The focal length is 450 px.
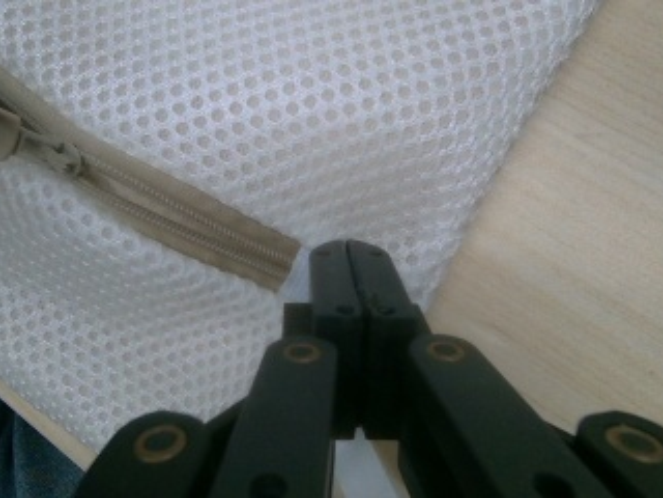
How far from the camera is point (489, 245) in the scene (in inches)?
4.40

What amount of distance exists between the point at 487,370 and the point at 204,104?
0.299 feet

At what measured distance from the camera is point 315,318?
72mm

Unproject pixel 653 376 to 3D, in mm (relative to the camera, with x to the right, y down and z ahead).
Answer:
(73, 29, 107)

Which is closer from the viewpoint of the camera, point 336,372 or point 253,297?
point 336,372

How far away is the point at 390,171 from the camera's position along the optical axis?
0.359 feet

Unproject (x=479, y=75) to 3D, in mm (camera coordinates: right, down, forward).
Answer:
(35, -41, 108)

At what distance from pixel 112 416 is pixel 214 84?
87 mm

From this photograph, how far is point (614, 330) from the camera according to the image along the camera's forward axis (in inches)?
4.25

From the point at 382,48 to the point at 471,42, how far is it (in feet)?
0.069

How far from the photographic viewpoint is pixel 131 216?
0.111 m

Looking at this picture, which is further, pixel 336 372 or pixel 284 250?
pixel 284 250

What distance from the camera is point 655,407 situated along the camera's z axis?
0.107 meters

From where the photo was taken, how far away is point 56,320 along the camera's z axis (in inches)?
4.56

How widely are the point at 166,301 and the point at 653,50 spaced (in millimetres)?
131

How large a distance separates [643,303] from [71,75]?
154 millimetres

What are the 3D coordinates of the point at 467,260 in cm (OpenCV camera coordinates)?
(3.3, 0.3, 11.2)

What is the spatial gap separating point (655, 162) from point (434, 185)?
0.166 ft

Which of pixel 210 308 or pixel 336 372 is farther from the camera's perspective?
pixel 210 308

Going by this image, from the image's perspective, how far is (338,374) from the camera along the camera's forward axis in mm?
70

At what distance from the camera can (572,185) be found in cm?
11.0
